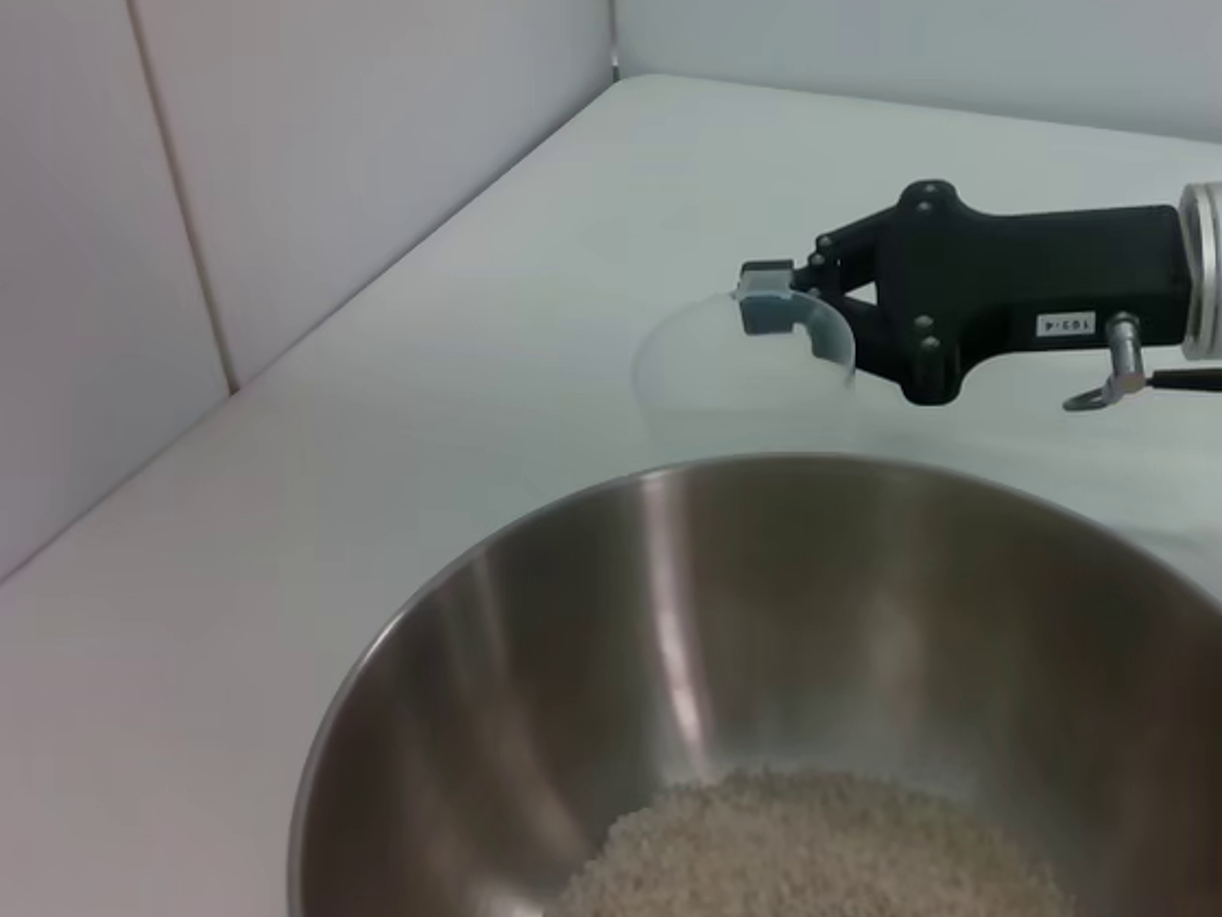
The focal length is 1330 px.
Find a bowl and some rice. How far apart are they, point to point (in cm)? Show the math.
Bowl: at (939, 632), depth ≈ 38.3 cm
Rice: at (808, 867), depth ≈ 36.7 cm
Gap across the image ≈ 7.4 cm
Depth gap = 38.3 − 36.7 = 1.6 cm
Total distance = √(gap across the image² + depth gap²) = √(7.4² + 1.6²) = 7.6 cm
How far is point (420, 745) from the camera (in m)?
0.324
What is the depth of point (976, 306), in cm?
40.9
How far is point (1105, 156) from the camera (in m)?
0.731
